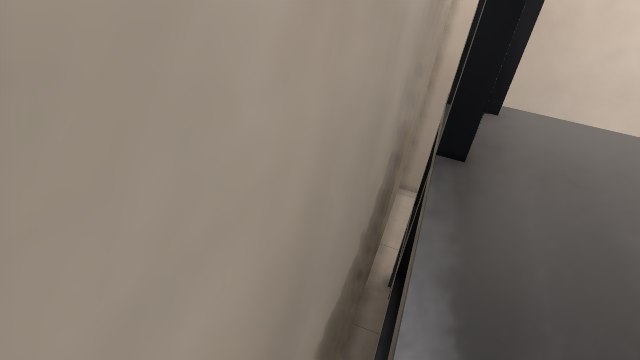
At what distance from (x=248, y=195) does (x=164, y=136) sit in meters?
0.049

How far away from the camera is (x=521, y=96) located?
1658mm

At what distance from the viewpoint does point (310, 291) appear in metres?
0.282

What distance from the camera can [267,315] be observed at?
0.601 feet

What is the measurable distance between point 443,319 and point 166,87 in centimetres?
44.2

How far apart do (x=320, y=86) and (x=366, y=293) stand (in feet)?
4.478

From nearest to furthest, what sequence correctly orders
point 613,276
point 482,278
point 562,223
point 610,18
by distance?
1. point 482,278
2. point 613,276
3. point 562,223
4. point 610,18

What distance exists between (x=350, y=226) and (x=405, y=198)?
164.9cm

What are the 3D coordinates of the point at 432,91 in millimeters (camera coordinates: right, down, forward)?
(525, -413, 1776)

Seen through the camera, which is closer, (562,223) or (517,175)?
(562,223)

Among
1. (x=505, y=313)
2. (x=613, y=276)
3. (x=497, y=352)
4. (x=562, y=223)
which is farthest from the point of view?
(x=562, y=223)

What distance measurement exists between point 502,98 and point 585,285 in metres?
0.625

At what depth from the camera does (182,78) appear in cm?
7.2

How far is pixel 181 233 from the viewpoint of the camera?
0.288 ft

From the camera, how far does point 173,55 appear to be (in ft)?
0.223

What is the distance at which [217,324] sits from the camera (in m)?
0.125

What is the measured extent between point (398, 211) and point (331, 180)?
1711 mm

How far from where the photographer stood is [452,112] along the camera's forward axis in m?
0.736

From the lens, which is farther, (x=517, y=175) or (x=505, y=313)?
(x=517, y=175)

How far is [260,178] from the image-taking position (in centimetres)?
12.4

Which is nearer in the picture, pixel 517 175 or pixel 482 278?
pixel 482 278

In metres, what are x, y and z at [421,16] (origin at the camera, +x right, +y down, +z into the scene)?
(0.131, -0.211, 0.492)

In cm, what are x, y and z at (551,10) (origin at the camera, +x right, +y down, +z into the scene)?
(89.9, -65.8, 147.8)
